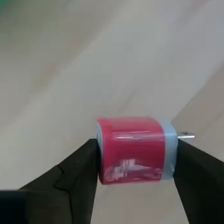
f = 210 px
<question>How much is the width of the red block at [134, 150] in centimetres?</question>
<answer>~3.4cm</answer>
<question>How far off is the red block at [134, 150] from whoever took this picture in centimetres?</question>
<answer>~9.3cm</answer>
